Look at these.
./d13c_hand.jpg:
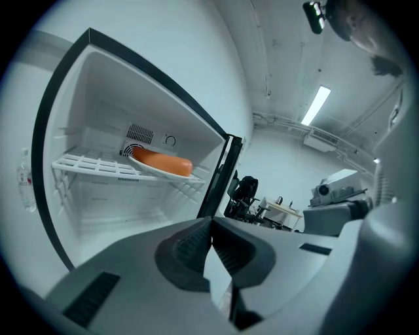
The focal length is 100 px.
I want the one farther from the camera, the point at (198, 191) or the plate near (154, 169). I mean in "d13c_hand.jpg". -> point at (198, 191)
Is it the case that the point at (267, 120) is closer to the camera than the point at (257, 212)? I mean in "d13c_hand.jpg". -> nope
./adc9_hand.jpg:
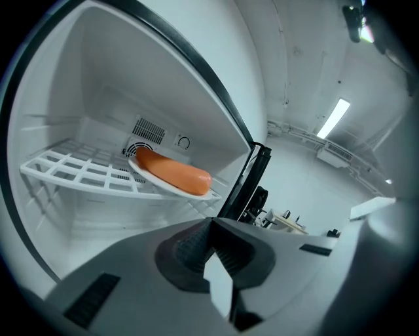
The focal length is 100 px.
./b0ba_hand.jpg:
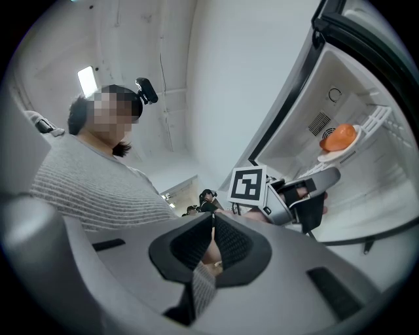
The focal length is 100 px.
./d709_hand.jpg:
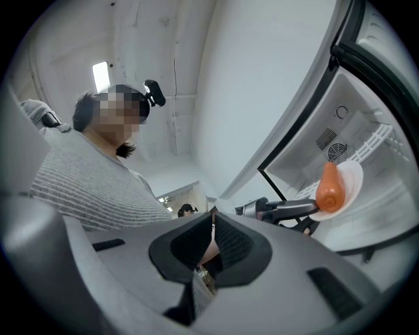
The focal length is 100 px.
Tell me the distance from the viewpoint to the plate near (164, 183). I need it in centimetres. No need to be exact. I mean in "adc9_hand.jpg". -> 16
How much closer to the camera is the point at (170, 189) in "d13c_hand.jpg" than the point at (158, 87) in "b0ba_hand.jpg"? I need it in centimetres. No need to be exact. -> 82
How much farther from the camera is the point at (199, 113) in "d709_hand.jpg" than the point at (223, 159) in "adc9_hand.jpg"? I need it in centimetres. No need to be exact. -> 141
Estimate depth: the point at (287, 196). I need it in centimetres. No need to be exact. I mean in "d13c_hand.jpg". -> 237
